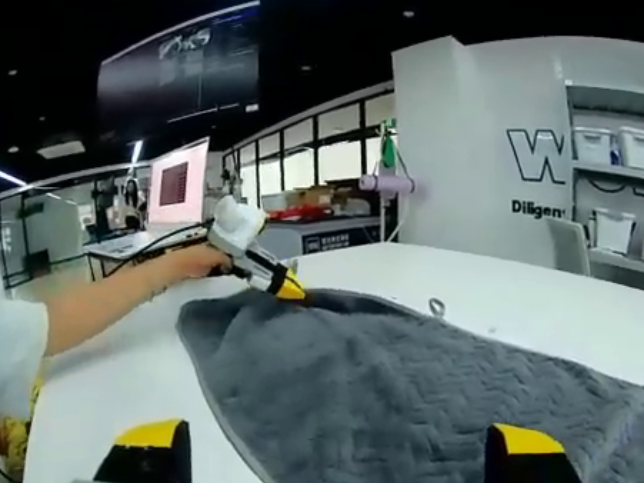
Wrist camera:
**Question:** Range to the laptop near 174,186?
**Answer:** 78.9 centimeters

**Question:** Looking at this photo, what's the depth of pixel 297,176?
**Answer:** 506.5 centimeters

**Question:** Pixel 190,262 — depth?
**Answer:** 44.2 centimeters

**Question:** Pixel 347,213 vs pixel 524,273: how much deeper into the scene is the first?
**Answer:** 211.8 centimeters

